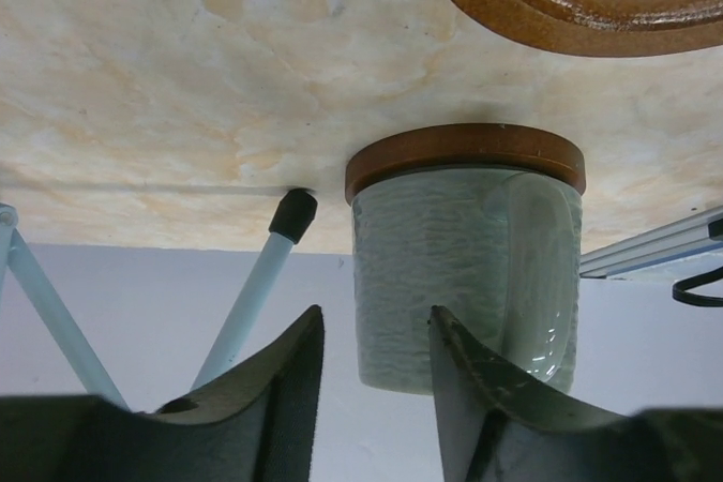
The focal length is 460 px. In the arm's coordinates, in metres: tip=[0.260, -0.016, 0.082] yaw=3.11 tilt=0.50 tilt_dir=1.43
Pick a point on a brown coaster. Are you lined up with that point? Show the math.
Brown coaster: at (465, 144)
Going straight down, the gripper lands at: (389, 114)
Offset right in the image ≈ 0.028 m
Offset up in the image ≈ -0.005 m
Image right, in the arm's axes = (cos(yaw), sin(yaw)) = (cos(3.11), sin(3.11)) = (-1.000, 0.032)
Image up, in the arm's axes = (-sin(yaw), cos(yaw)) = (-0.032, -1.000)
Move = offset right × image right + offset up × image up = 0.028 × (-1.000, 0.032) + (-0.005) × (-0.032, -1.000) = (-0.028, 0.006) m
Goal = tip + move = (0.260, -0.016) + (-0.028, 0.006) = (0.232, -0.010) m
Distance to move = √((-0.028)² + 0.006²) = 0.029 m
Lined up (within 0.02 m)? 0.029 ≥ 0.02, so no
